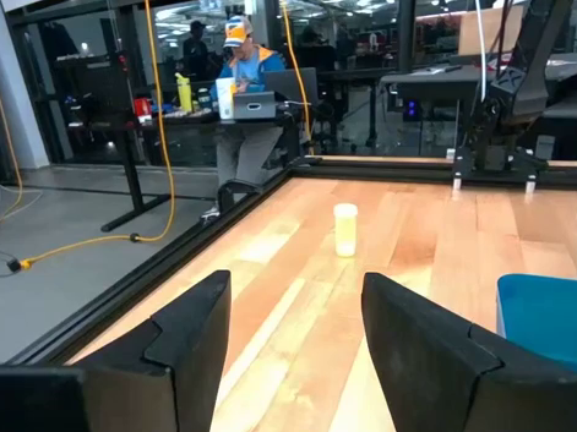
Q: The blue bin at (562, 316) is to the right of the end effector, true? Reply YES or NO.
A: YES.
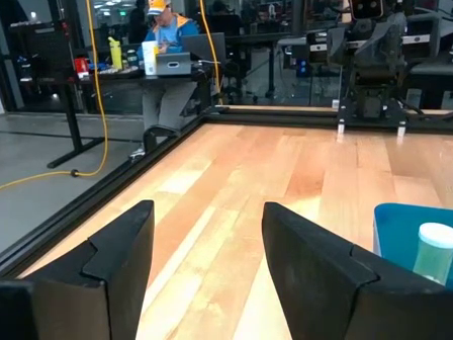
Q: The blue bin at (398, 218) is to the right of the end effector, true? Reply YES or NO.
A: YES.
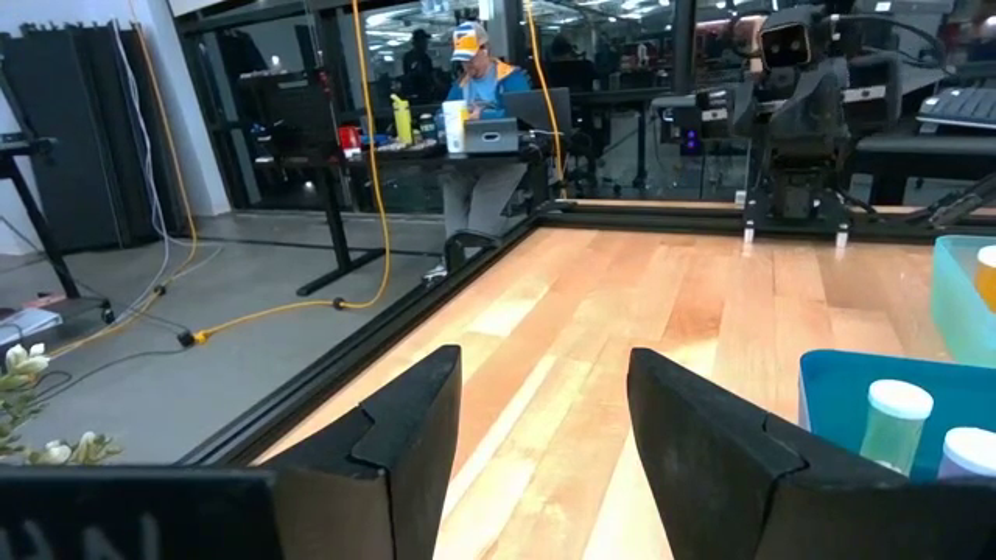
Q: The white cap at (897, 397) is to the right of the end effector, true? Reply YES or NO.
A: YES.
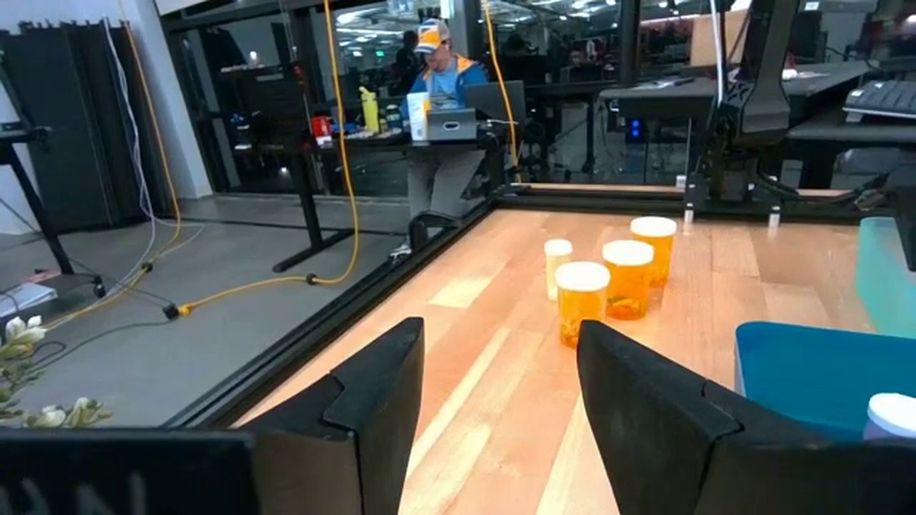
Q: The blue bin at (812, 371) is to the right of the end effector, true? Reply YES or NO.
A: YES.
